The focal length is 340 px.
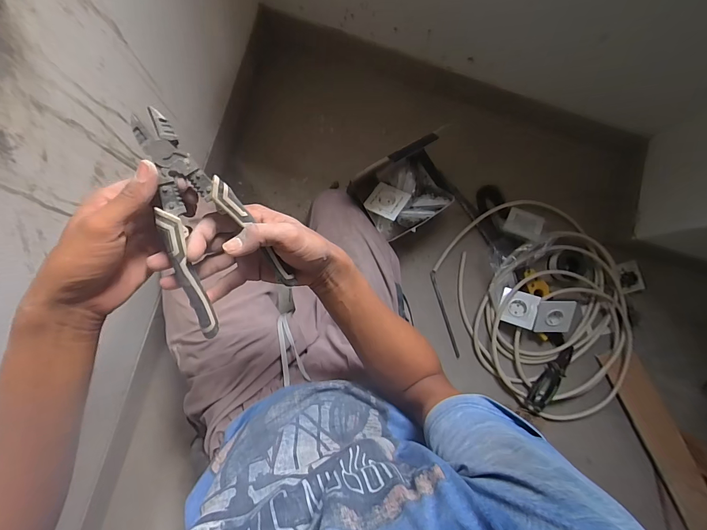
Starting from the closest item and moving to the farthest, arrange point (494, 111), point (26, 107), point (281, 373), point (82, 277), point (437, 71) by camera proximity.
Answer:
point (82, 277)
point (26, 107)
point (281, 373)
point (437, 71)
point (494, 111)

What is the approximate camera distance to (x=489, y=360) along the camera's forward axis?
86.2cm

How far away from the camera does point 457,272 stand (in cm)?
89.0

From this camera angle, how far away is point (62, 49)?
1.144 feet

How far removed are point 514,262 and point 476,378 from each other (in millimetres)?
313

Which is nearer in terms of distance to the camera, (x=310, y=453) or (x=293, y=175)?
(x=310, y=453)

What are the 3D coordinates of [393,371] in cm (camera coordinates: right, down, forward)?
(5.1, 13.4, 42.5)

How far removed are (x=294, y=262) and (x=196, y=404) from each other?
356 mm

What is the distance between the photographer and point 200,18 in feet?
2.018

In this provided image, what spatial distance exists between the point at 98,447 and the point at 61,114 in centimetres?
61.4

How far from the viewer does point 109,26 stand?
0.394m

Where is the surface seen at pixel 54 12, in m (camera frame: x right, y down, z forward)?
(-0.293, -0.247, 0.331)

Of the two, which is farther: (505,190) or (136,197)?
(505,190)

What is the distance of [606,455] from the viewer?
2.849 feet

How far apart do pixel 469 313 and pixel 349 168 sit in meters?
0.526

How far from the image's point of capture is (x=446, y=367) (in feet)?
2.891

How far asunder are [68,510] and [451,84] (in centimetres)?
120.2

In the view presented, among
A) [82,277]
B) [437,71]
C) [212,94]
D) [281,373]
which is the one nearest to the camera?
[82,277]

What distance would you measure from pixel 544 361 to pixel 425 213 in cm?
50.5

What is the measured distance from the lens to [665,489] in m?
0.868

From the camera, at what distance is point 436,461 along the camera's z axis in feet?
0.930

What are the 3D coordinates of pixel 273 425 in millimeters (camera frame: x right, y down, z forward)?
(-101, 204, 429)
